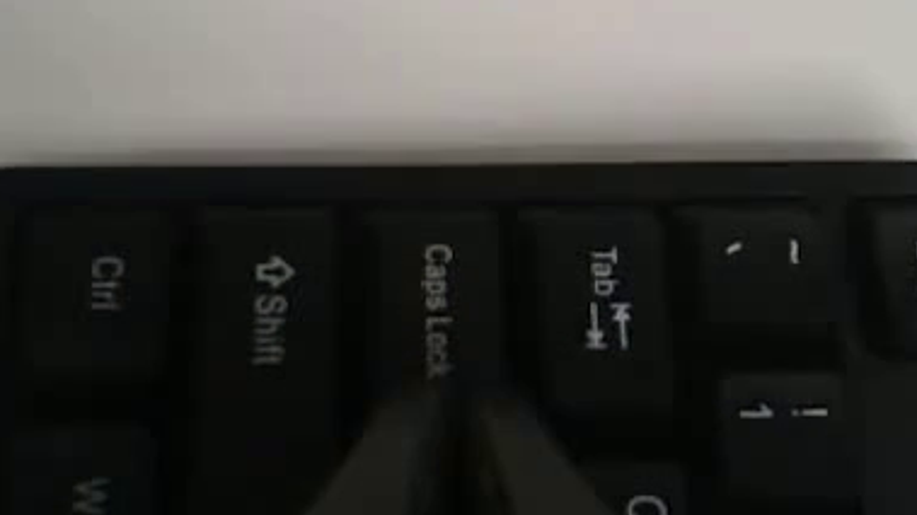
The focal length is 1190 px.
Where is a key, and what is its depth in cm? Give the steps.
Pixel: (97, 267)
Edges: (96, 211), (96, 380)
Apparent size = 380 - 211 = 169 px
Real size ~ 2.0 cm
Distance = focal length * real size / apparent size = 1190 * 2.0 / 169 = 14.1 cm
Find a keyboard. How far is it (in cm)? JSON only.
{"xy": [809, 378], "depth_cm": 13.3}
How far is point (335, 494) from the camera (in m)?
0.091
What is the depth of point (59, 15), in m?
0.165
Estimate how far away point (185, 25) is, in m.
0.166
